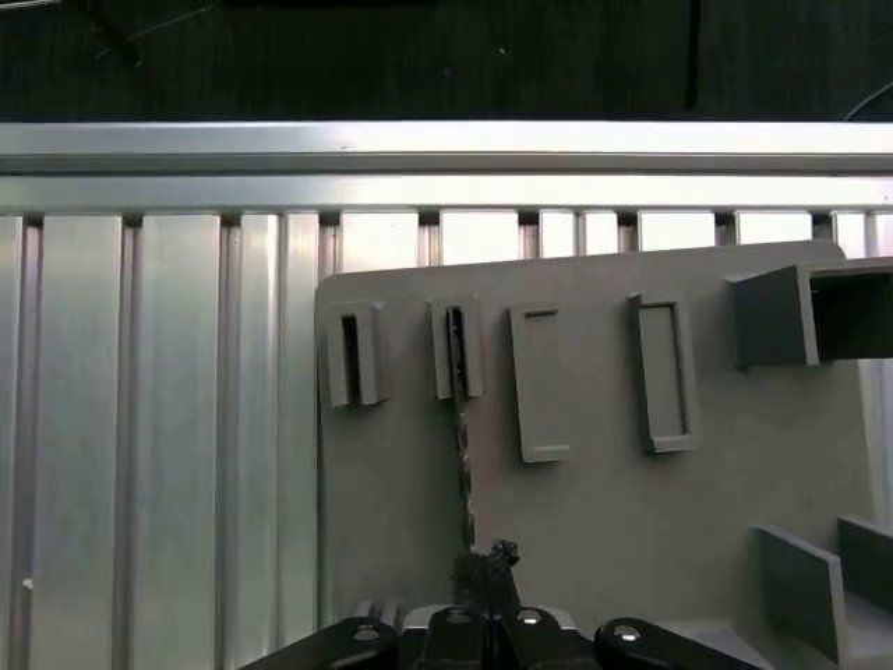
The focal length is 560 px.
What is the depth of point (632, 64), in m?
1.077
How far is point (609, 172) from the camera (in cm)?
22.3
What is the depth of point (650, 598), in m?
0.208
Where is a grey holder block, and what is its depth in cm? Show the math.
Position in the image: (662, 328)
Edges: (658, 295), (672, 451)
Span in the image = √((672 − 658)² + (451 − 295)²) = 157 px
Real span ≈ 5.6 cm
Depth = focal length × real span ÷ span in the image = 560 × 5.6 ÷ 157 = 20.0 cm
